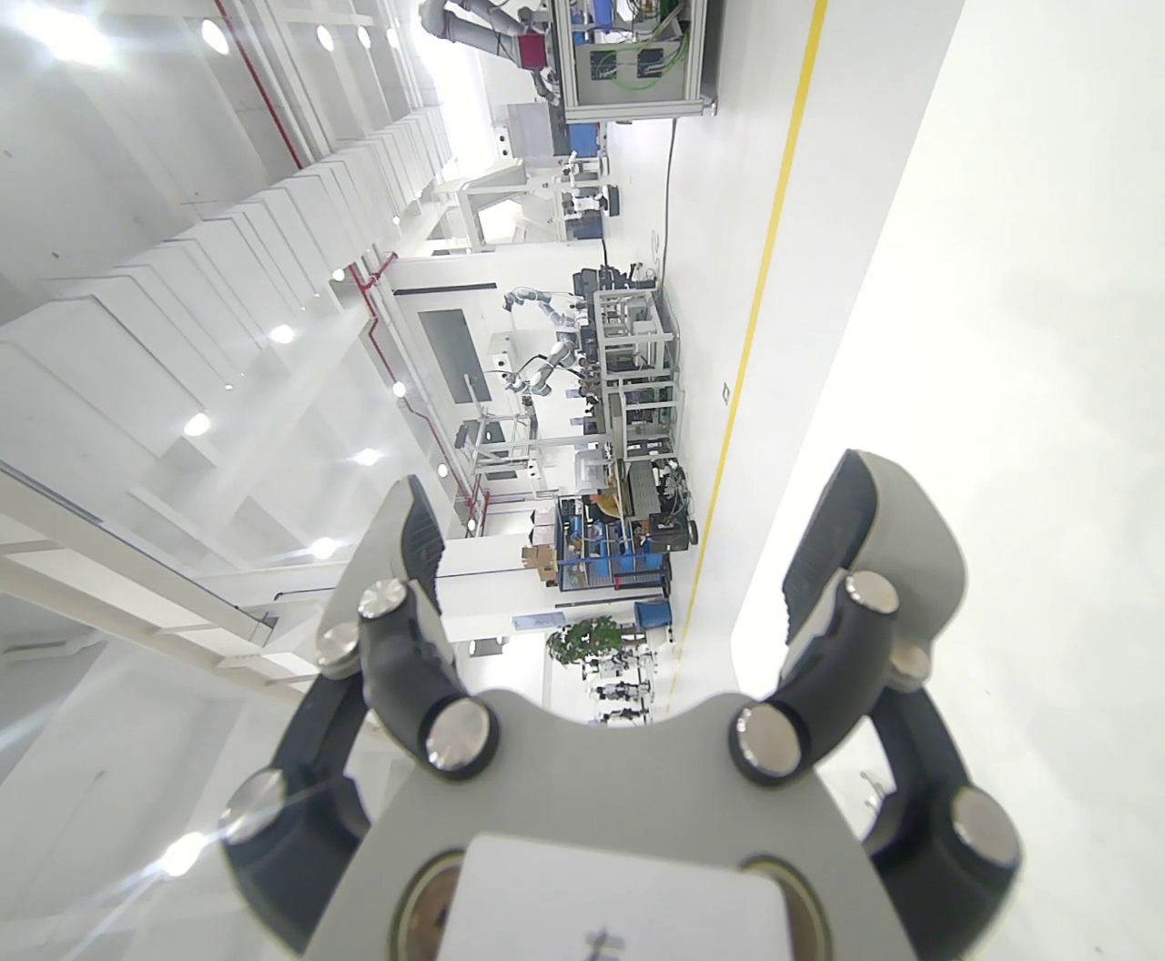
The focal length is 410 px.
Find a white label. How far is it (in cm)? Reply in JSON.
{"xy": [528, 899], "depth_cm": 4.3}
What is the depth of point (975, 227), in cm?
23.8
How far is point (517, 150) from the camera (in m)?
5.809
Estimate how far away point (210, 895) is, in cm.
374.5
